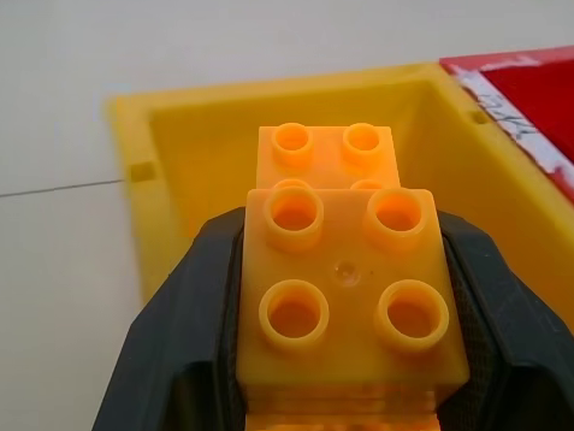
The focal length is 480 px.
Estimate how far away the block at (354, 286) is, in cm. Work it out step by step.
Real size ≈ 3.6 cm
Endpoints: (352, 410), (357, 190)
Apparent size = √((357 - 352)² + (410 - 190)²) = 220 px
Depth = focal length · real size / apparent size = 480 · 3.6 / 220 = 7.9 cm
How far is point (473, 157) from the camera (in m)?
0.149
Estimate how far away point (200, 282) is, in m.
0.071
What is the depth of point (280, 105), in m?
0.151
